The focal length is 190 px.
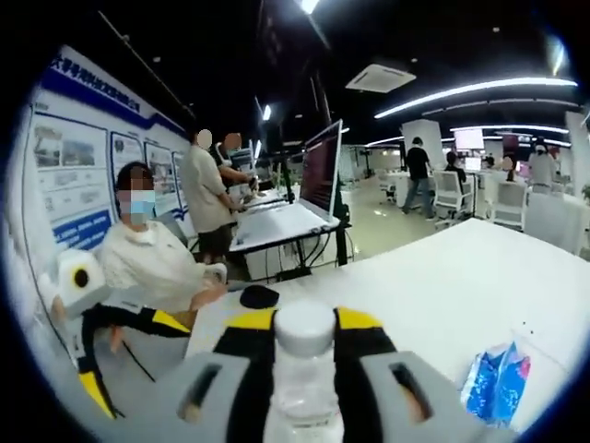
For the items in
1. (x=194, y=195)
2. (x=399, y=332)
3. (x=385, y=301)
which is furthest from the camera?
(x=194, y=195)

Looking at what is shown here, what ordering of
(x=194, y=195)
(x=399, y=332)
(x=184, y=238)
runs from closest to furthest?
(x=399, y=332) < (x=194, y=195) < (x=184, y=238)

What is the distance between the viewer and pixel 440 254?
1.595 feet

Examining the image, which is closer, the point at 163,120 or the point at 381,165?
the point at 163,120

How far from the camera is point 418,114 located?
4.108 meters

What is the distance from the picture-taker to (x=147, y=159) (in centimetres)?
184.8

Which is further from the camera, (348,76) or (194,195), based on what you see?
(348,76)

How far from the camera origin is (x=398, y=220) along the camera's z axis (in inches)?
127.10

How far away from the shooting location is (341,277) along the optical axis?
1.597ft

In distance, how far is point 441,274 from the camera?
0.394 meters

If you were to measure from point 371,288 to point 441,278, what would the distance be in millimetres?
188

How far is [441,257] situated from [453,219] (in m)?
2.815

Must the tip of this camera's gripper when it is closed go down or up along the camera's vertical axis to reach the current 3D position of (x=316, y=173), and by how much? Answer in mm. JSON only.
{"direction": "up", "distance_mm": 207}

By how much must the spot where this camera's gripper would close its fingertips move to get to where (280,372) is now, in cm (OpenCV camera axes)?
(-4.7, 17.5, 10.6)

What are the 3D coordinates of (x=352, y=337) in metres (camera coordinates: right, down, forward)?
(0.022, 0.051, 0.074)

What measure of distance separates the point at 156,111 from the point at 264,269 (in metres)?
2.933

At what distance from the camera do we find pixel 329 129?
46.4 centimetres

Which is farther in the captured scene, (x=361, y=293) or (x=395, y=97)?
(x=395, y=97)

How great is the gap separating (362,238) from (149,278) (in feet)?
8.476

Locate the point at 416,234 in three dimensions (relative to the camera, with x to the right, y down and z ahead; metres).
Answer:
(1.641, 0.156, 2.482)

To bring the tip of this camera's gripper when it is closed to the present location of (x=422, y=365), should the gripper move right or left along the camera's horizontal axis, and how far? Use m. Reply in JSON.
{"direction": "right", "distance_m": 0.032}

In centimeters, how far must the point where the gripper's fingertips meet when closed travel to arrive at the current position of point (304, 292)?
33.8

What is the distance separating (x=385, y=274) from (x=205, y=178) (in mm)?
1234

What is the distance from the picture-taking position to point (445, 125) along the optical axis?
385.7 centimetres

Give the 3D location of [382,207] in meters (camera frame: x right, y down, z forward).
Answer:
(1.813, -0.395, 4.214)

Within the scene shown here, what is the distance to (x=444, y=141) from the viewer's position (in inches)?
165.48

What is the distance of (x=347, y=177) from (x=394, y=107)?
239.7cm
